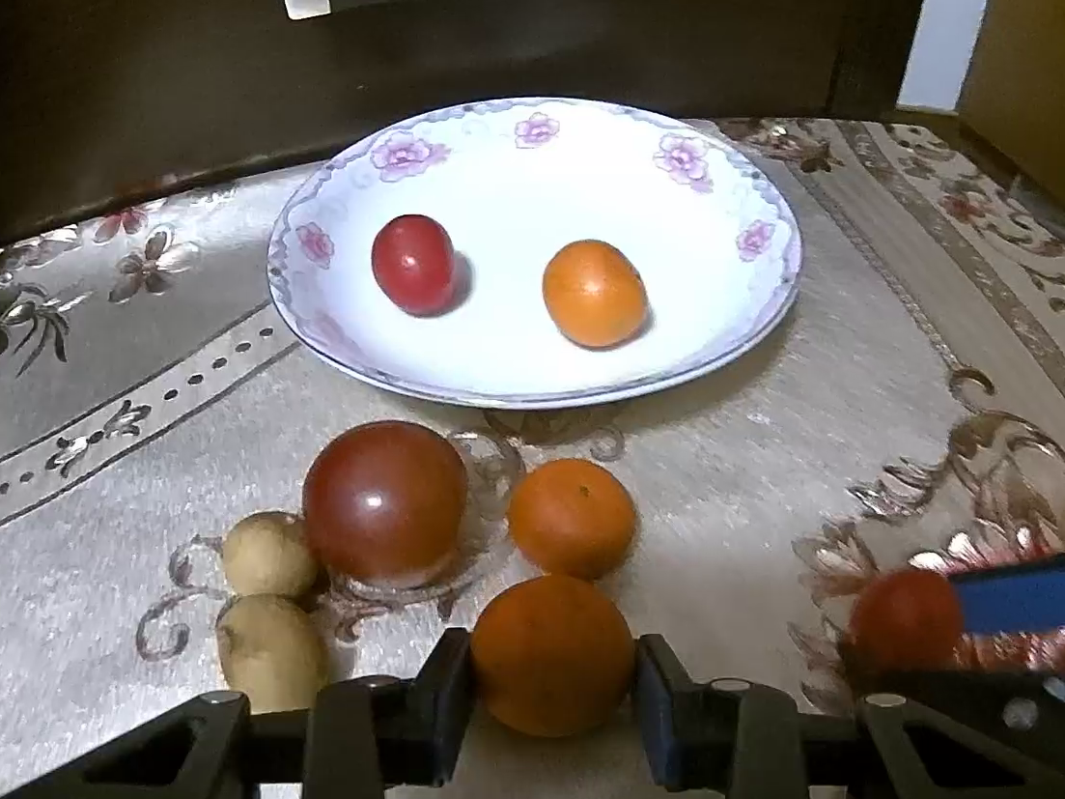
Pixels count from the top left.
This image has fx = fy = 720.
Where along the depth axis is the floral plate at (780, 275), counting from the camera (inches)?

8.4 in

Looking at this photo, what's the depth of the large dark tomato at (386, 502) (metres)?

0.160 m

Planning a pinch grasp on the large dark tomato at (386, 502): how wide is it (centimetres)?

4.0 cm

